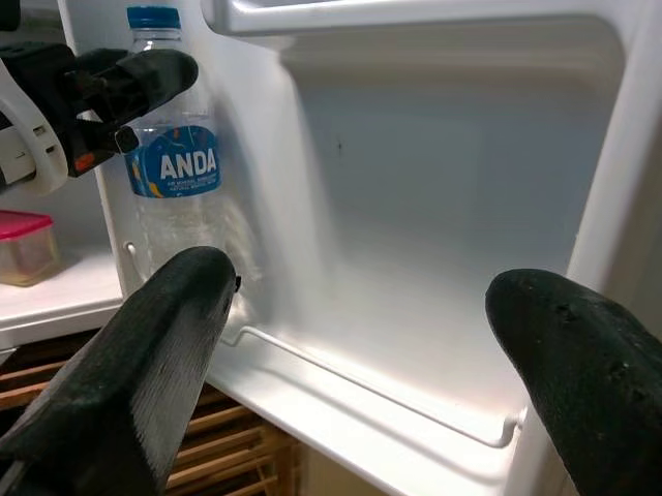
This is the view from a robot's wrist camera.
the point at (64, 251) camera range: 54cm
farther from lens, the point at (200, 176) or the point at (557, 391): the point at (200, 176)
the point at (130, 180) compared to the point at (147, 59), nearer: the point at (147, 59)
